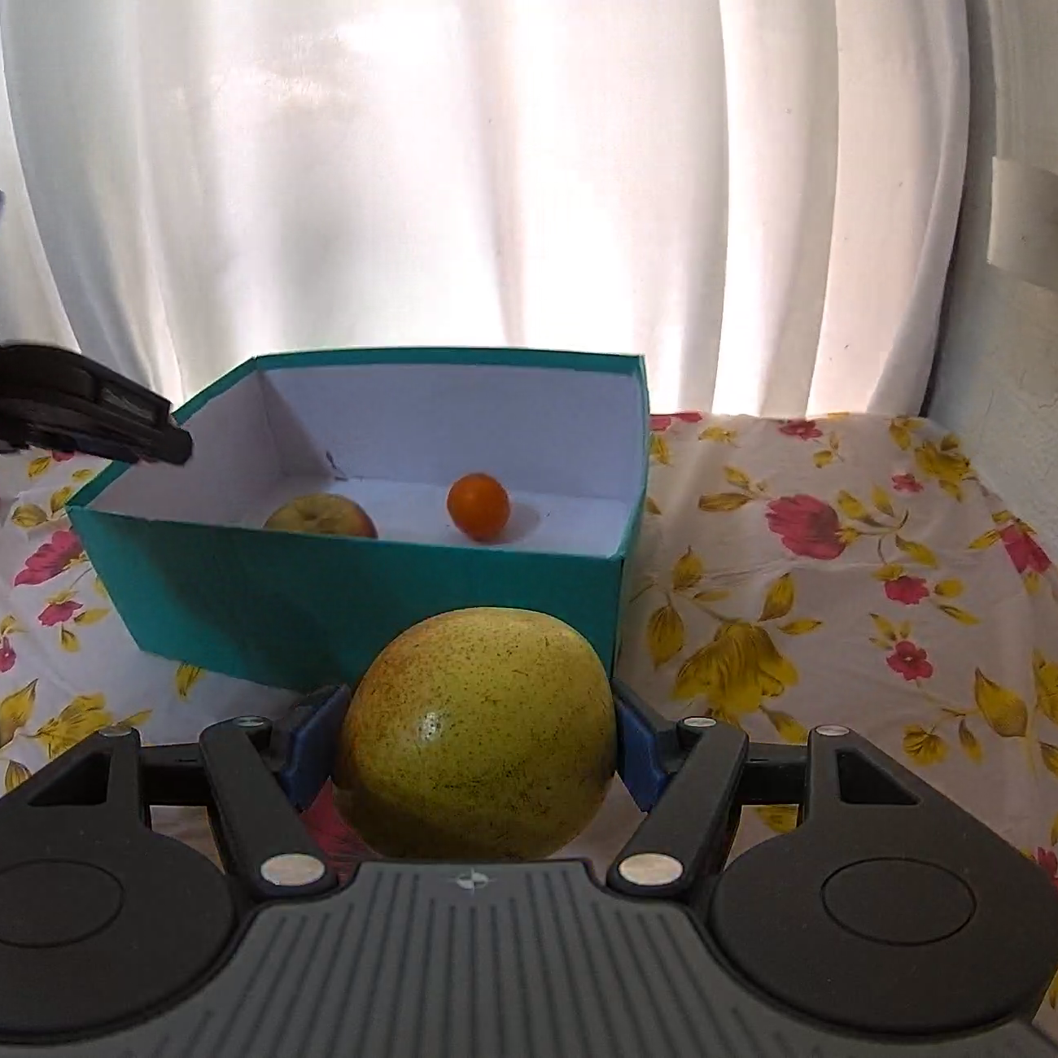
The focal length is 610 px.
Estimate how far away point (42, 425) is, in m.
0.168
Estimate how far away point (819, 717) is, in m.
0.257
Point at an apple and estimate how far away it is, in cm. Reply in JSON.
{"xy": [321, 512], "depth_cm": 33.1}
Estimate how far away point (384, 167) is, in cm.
39.9
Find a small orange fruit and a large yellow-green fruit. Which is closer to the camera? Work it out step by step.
Small orange fruit: at (478, 501), depth ≈ 37.5 cm
Large yellow-green fruit: at (478, 736), depth ≈ 9.6 cm
Comparison: 9.6 < 37.5
Closer to the camera: large yellow-green fruit
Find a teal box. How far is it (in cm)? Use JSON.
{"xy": [383, 427], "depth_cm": 43.2}
